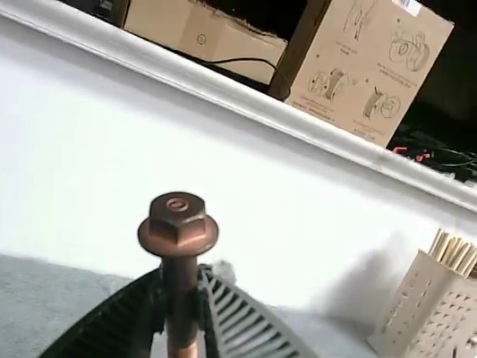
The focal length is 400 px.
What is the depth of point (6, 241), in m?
0.440
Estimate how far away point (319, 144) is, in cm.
47.8
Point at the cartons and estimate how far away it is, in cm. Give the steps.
Location: (356, 63)
Edges: (297, 26), (420, 86)
Apparent span = sqrt((420 - 297)**2 + (86 - 26)**2) = 137 px
Physical span ~ 16.7 cm
Distance = focal length * physical span / apparent span = 400 * 16.7 / 137 = 48.8 cm
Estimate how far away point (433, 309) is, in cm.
50.7
